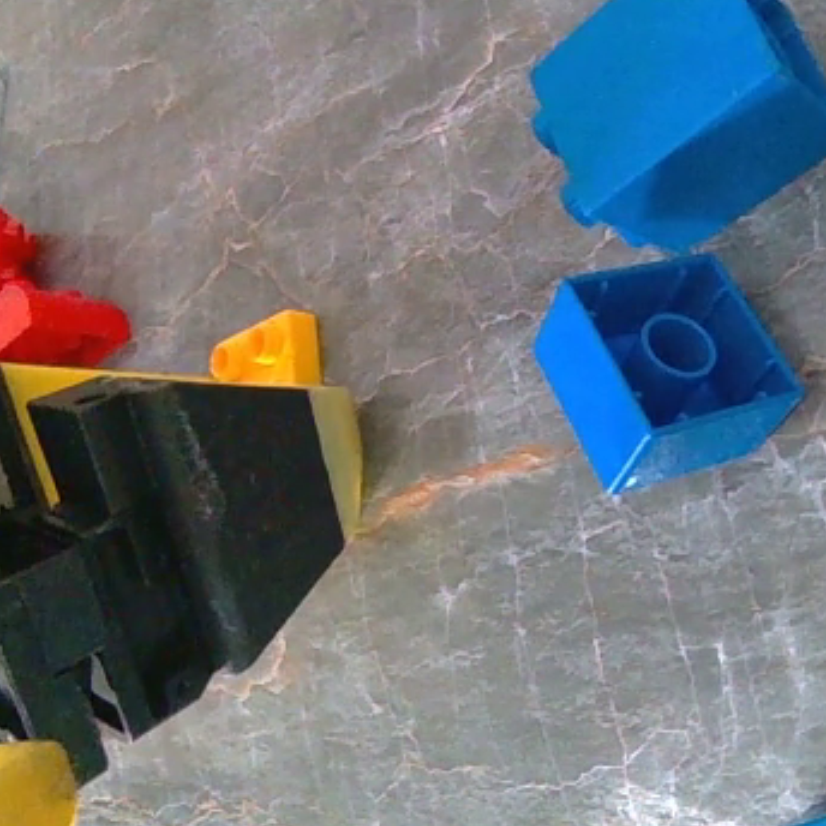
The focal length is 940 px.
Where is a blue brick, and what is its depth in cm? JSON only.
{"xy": [687, 97], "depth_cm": 14.4}
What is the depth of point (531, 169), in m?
0.205
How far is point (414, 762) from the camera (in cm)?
21.3
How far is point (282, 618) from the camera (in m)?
0.189
